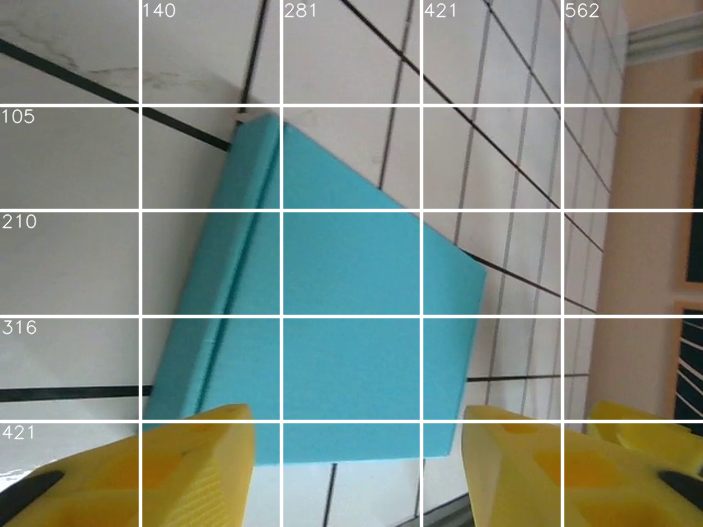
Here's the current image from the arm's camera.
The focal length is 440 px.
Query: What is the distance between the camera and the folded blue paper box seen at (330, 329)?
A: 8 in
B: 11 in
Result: A
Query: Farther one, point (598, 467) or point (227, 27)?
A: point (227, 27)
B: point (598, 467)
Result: A
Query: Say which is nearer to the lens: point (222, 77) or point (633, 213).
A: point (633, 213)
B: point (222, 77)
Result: B
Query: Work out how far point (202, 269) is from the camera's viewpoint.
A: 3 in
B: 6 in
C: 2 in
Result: B
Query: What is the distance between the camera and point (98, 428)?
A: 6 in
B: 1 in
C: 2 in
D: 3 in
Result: A
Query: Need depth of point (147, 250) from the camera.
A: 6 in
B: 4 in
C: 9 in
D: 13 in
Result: A
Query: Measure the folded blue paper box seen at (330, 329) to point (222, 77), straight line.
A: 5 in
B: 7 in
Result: A
